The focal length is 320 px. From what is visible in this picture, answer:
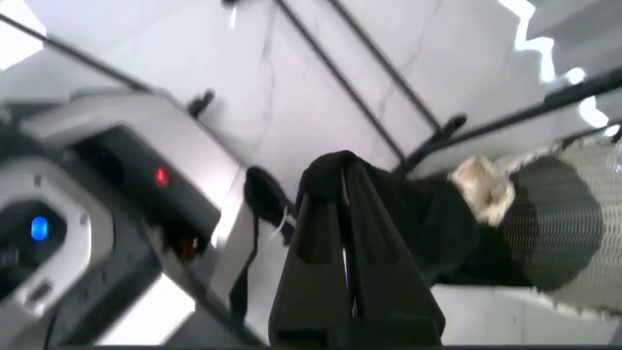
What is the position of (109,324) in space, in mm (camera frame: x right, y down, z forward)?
(-207, 155, 327)

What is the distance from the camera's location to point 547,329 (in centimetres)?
105.2

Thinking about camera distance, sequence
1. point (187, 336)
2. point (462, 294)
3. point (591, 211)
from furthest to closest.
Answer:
point (462, 294)
point (591, 211)
point (187, 336)

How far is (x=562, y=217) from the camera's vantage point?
2.792 feet

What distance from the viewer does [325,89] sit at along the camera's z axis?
0.95 m

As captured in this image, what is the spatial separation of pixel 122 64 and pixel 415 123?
871 mm

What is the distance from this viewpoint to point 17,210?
33.1cm

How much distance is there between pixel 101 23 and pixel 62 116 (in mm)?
415

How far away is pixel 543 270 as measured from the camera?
2.543 ft

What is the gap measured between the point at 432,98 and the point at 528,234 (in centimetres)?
50.9

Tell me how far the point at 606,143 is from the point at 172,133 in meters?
0.84

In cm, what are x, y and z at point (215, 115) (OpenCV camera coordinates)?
(-25.5, -17.1, 87.4)

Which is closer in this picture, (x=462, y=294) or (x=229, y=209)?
(x=229, y=209)

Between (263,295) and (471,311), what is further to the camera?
(471,311)

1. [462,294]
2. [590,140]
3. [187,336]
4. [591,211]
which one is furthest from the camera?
[462,294]

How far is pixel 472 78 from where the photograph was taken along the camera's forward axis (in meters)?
1.09

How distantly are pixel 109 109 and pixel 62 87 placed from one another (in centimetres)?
33.8

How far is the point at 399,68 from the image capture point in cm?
103.1

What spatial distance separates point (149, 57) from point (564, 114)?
1.45 metres

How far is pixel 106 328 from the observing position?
325mm

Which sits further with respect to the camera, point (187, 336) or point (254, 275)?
point (254, 275)

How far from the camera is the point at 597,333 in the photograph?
109.2cm

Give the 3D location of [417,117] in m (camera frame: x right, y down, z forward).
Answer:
(0.360, -0.194, 1.019)
